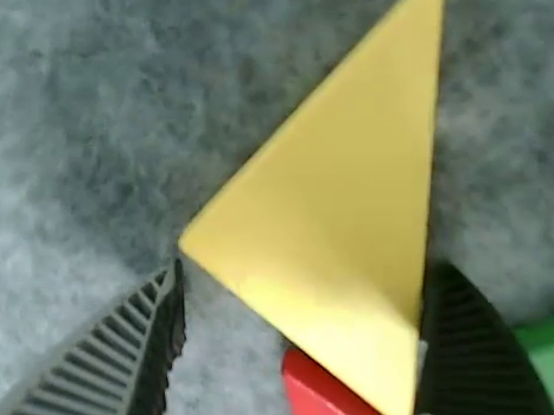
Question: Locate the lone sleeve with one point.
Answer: No lone sleeve in view, so I can't say.

Question: Give the depth of the sensor at column 384, row 96 relative to the camera. (Unit: m)
Answer: I don't see any sensor in this image.

Question: How far is the spot at column 153, row 276 from me, looking through this camera in m?
Answer: 0.115 m

Question: Can you tell how far the yellow triangle at column 348, row 196 is from the camera in m?
Answer: 0.111 m

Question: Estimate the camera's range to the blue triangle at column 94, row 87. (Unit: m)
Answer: I can't spot any blue triangle.

